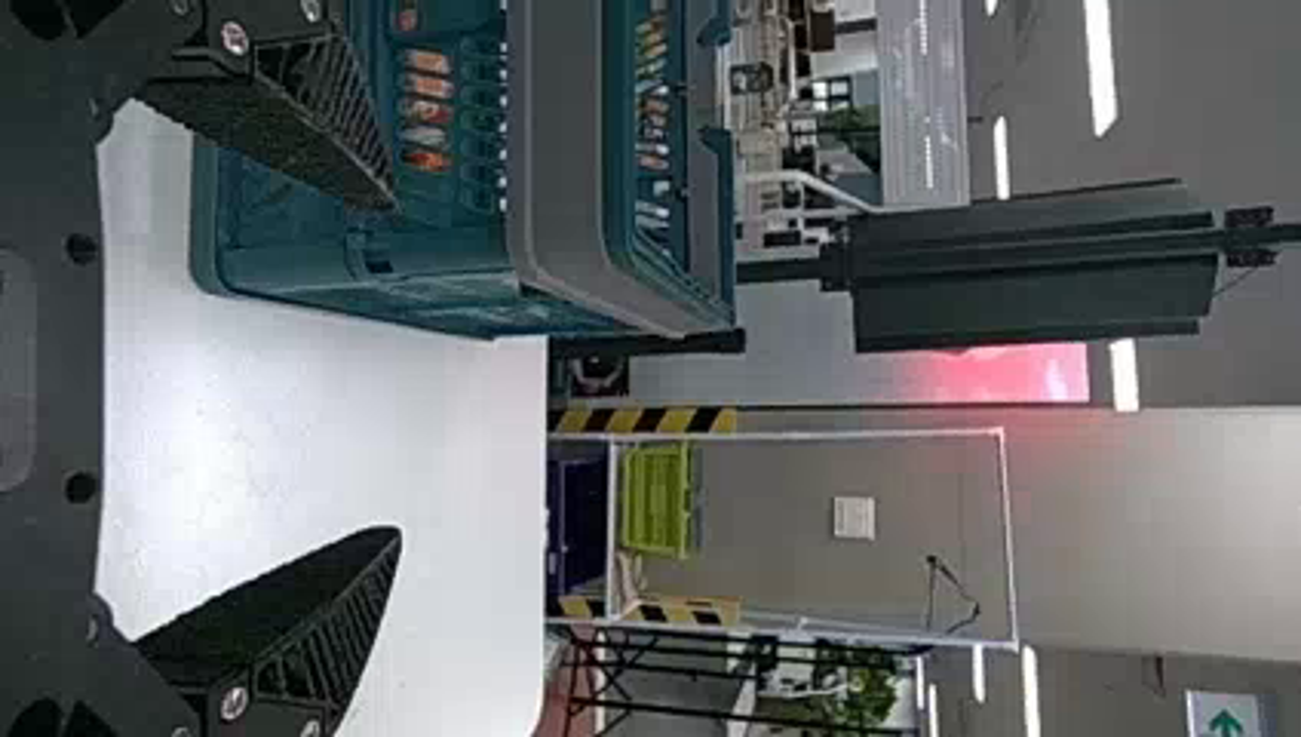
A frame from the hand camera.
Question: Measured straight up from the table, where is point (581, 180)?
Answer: 22 cm

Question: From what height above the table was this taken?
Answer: 33 cm

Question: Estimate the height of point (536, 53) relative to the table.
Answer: 20 cm

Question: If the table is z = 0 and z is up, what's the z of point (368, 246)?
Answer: 10 cm

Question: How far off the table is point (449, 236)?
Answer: 15 cm

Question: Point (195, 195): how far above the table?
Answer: 0 cm

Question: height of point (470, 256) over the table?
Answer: 16 cm

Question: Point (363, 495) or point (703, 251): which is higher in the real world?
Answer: point (703, 251)

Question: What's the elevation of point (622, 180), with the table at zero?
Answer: 23 cm

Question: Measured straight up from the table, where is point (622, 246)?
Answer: 23 cm

